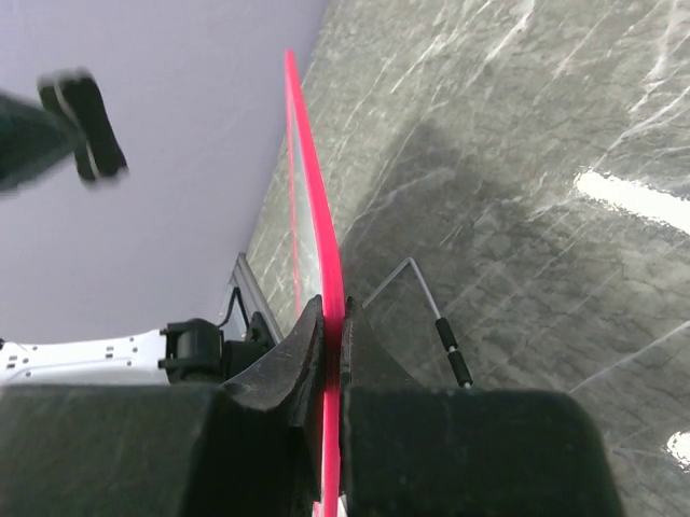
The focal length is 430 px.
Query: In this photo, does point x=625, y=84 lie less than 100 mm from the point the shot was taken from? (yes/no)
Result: no
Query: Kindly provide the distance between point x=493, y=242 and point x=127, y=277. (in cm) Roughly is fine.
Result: 72 cm
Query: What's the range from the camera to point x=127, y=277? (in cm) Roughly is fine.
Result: 80 cm
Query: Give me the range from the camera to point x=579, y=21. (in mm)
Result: 293 mm
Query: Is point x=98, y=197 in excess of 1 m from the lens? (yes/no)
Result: no
